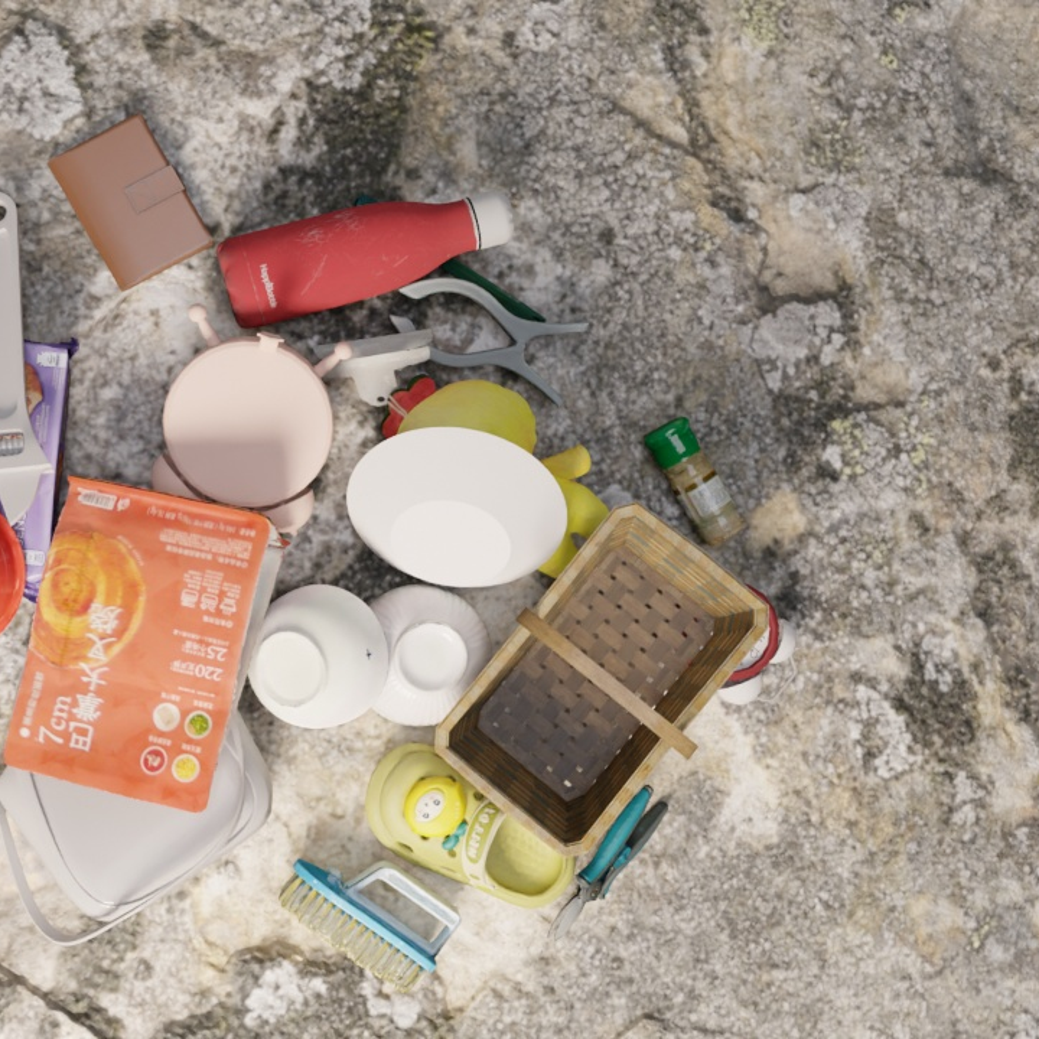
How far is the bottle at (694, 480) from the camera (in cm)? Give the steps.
Edges: (663, 424), (728, 540)
Actual size ≈ 11.4 cm
Apparent size = √((728 - 663)² + (540 - 424)²) = 133 px
Focal length ≈ 1320 px
Depth = focal length × actual size / apparent size = 1320 × 11.4 / 133 = 113.1 cm
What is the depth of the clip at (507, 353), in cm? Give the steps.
Edges: (424, 279), (579, 332)
Actual size ≈ 13.7 cm
Apparent size = √((579 - 424)² + (332 - 279)²) = 164 px
Depth = focal length × actual size / apparent size = 1320 × 13.7 / 164 = 110.3 cm
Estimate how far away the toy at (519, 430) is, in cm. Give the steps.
Edges: (412, 380), (589, 535)
Actual size ≈ 19.1 cm
Apparent size = √((589 - 412)² + (535 - 380)²) = 235 px
Depth = focal length × actual size / apparent size = 1320 × 19.1 / 235 = 107.3 cm
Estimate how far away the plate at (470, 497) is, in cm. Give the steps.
Edges: (346, 504), (566, 505)
Actual size ≈ 17.2 cm
Apparent size = √((566 - 346)² + (505 - 504)²) = 220 px
Depth = focal length × actual size / apparent size = 1320 × 17.2 / 220 = 103.2 cm
